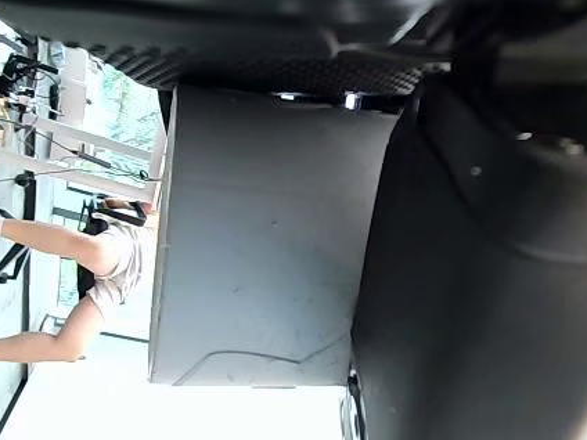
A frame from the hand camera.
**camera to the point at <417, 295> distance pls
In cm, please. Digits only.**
5.6

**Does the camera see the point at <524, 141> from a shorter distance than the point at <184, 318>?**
yes

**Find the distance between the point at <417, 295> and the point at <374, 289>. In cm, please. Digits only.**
1.2

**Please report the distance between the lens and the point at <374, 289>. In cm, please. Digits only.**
6.7

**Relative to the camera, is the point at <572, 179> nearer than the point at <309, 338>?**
yes

